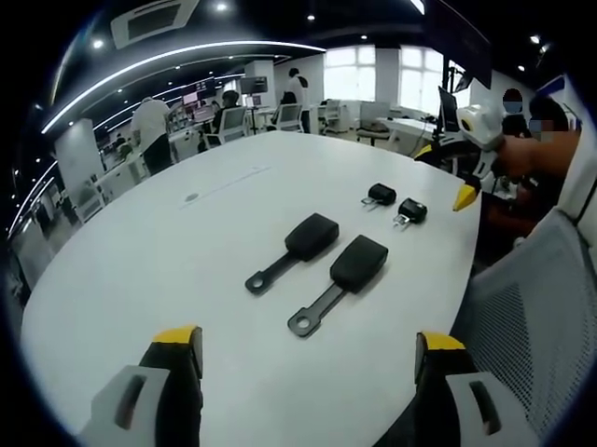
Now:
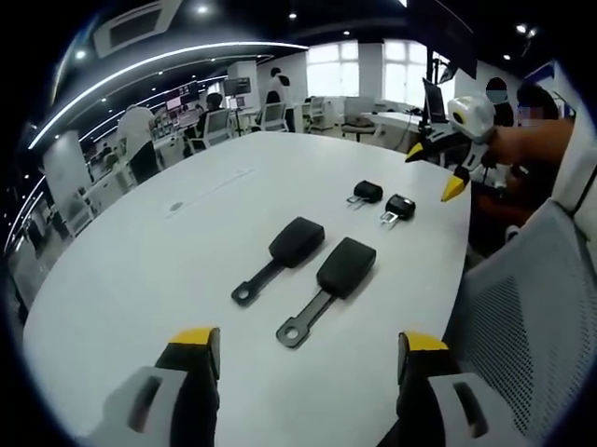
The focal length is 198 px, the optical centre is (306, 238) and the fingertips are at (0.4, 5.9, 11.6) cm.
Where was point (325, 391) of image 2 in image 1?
[333, 381]
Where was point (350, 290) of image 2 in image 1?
[361, 285]
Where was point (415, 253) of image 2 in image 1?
[425, 255]
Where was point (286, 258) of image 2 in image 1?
[301, 251]
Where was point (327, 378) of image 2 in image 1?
[336, 369]
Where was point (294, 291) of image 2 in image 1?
[307, 282]
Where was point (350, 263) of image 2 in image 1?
[363, 259]
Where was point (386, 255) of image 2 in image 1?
[398, 255]
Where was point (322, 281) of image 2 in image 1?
[335, 275]
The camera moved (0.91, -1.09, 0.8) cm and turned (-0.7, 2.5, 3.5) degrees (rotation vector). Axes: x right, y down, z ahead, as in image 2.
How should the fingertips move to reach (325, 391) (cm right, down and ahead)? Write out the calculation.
Same point in image 1: (333, 381)
Lens distortion: too large to triangulate
Depth: about 14.3 cm
Right of the camera: about 1.8 cm
Down from the camera: about 14.4 cm
From the fingertips = (right, down, depth) - fingertips = (1.8, 14.4, 14.3) - (0.4, 5.9, 11.6) = (1.4, 8.5, 2.7) cm
Would the fingertips close on that exact spot? no
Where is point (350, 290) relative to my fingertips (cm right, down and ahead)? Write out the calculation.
Same point in image 1: (361, 285)
Lens distortion: small
Without the rotation = (361, 285) rotated by (0.7, -2.5, -3.5) degrees = (354, 279)
Parallax in y = 279 - 290 = -11 px
Pixels from centre = 279 - 238 = 41 px
Depth = (focal length * move down - pixels from centre * move ahead) / parallax = (198 * (-1.09) - 41 * 0.8) / (-11) = (-215.82 - 32.8) / (-11) = -248.62 / (-11) = 22.6 cm
Right of the camera: about 5.3 cm
Down from the camera: about 6.2 cm
From the fingertips = (right, down, depth) - fingertips = (5.3, 6.2, 22.6) - (0.4, 5.9, 11.6) = (4.9, 0.3, 11.0) cm
Would the fingertips close on that exact spot? no
